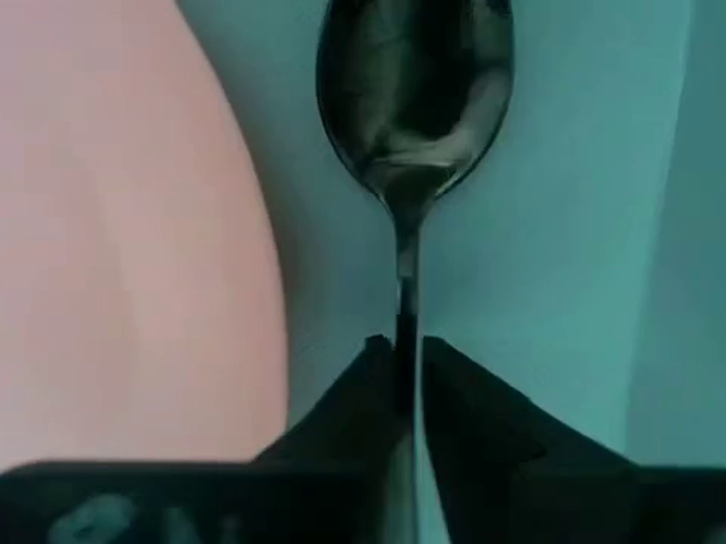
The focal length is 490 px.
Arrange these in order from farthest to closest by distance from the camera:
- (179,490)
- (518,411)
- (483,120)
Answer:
(483,120)
(518,411)
(179,490)

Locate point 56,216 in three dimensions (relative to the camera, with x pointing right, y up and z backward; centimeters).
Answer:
(-6.7, 1.2, -10.8)

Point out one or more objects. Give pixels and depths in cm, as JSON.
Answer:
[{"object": "dark spoon", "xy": [412, 91], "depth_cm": 9.1}, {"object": "tray floor", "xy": [590, 182], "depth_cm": 10.7}]

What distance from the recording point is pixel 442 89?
0.091m

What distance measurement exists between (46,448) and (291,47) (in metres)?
0.114

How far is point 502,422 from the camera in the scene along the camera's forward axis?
2.59 inches

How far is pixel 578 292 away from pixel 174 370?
9.2cm

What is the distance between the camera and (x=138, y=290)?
106mm

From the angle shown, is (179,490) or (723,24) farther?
(723,24)

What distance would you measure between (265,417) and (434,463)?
0.129 feet

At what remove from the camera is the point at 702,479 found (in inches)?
1.35

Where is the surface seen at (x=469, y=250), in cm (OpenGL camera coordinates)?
(2.4, 0.5, -11.2)

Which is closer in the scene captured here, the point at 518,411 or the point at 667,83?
the point at 518,411

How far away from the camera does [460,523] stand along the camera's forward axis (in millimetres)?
70

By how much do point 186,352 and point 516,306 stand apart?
0.246 feet

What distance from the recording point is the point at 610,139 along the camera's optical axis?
10.8 centimetres

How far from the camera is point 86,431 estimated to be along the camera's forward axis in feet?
0.392

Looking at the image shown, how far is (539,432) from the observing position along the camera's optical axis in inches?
2.49
